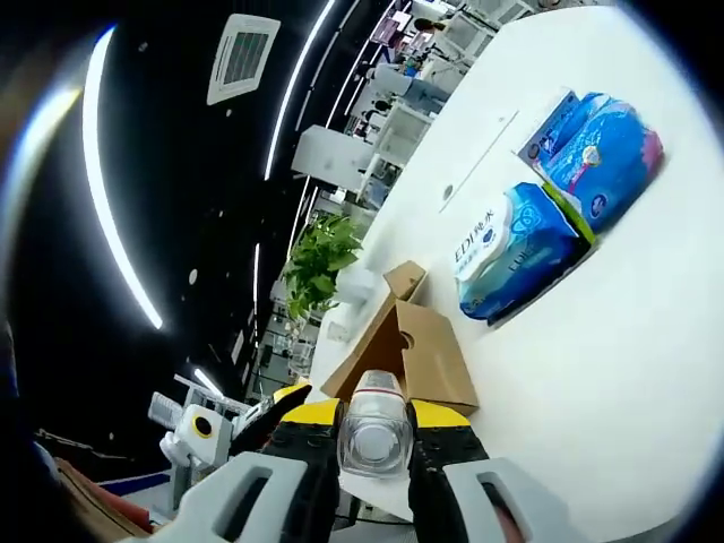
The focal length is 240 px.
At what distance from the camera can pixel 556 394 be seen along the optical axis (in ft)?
0.48

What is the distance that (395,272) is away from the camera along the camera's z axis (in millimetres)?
369

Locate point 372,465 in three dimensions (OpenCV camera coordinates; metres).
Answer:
(-0.001, 0.069, 0.076)

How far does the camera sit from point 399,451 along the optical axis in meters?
0.08

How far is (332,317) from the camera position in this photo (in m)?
1.53

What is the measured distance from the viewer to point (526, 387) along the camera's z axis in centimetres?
17.9

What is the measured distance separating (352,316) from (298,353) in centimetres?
490.6

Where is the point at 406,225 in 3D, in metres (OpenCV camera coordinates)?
(0.096, -0.197, 0.697)

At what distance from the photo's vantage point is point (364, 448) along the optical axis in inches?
3.24

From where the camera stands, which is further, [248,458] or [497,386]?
[497,386]

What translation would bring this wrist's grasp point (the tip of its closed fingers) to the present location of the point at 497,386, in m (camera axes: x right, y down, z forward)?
(0.118, 0.045, 0.087)

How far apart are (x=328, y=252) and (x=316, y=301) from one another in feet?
0.55

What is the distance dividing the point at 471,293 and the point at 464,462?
20.2 centimetres

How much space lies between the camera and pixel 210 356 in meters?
3.73

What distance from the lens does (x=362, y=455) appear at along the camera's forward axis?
0.264ft

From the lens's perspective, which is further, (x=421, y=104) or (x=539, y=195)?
(x=421, y=104)

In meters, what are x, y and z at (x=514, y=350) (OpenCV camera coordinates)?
(0.144, 0.061, 0.212)

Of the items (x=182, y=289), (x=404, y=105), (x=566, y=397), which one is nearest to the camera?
(x=566, y=397)

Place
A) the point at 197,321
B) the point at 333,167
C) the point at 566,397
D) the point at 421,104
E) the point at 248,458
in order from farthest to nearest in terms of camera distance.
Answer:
the point at 333,167 > the point at 197,321 > the point at 421,104 > the point at 566,397 > the point at 248,458

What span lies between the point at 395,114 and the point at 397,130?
13.5 cm

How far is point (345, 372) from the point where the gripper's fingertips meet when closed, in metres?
0.44

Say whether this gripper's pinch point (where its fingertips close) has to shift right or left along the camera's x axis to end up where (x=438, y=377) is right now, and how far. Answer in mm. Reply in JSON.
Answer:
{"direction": "right", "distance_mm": 56}

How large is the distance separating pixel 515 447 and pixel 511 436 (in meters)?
0.01

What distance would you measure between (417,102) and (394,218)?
220.9 centimetres

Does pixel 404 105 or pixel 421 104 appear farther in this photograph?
pixel 421 104

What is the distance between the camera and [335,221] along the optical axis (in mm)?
782

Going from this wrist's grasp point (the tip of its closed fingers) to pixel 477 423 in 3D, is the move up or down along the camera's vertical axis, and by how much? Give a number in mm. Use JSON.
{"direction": "down", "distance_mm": 90}
